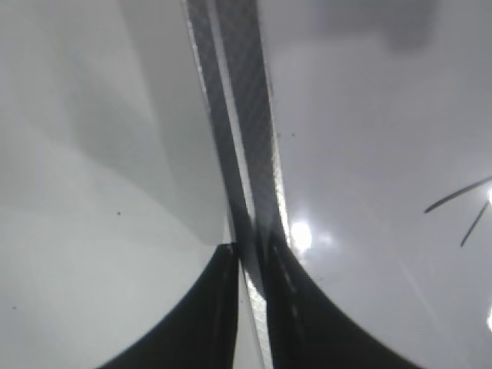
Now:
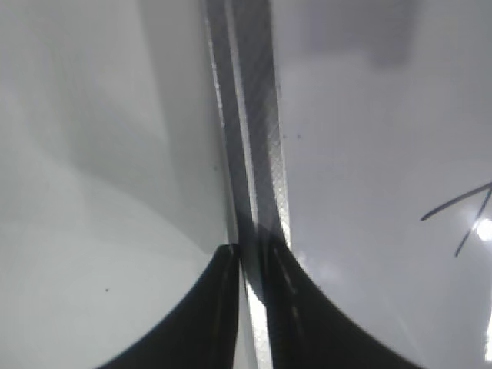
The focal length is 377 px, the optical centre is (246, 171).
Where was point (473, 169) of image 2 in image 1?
out of view
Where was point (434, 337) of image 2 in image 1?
[452, 280]
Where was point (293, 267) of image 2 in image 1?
on the gripper
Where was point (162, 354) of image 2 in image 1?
on the gripper
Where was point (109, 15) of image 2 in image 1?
out of view
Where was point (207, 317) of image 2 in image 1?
on the gripper
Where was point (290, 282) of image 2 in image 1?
on the gripper
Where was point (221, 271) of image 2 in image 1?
on the gripper
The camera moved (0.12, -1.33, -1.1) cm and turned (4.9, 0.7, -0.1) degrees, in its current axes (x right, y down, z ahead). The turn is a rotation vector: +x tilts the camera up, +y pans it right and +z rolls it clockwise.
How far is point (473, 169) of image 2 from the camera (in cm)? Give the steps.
Same point in image 1: out of view, so can't triangulate
Depth by eye ≈ 13.2 cm
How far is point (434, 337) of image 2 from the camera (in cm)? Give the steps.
Same point in image 1: (452, 280)
Lens distortion: small
Without the rotation = (452, 280) rotated by (-4.9, -0.7, 0.1) degrees = (452, 315)
Shift in y = 315 − 337 = -22 px
Pixels from centre = 315 − 171 = 144 px
Depth = (focal length × move down − pixels from centre × move ahead) / shift = (377 × (-1.33) − 144 × (-1.1)) / (-22) = (-501.41 − (-158.4)) / (-22) = -343.01 / (-22) = 15.6 cm
